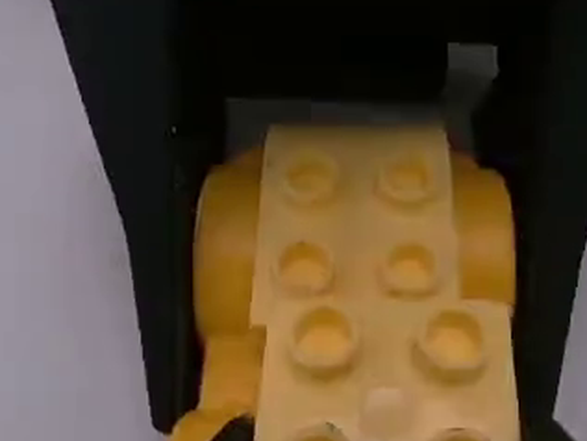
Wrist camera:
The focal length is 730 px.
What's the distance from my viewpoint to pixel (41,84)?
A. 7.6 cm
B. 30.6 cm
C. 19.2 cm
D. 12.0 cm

C

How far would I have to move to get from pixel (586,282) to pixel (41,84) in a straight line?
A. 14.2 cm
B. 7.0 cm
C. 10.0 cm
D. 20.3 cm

A

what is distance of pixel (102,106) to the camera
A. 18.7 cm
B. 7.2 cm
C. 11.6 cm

C

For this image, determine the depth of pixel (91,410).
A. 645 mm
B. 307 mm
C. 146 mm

C

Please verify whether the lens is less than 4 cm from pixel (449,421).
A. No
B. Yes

A

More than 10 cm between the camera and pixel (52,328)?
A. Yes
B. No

A

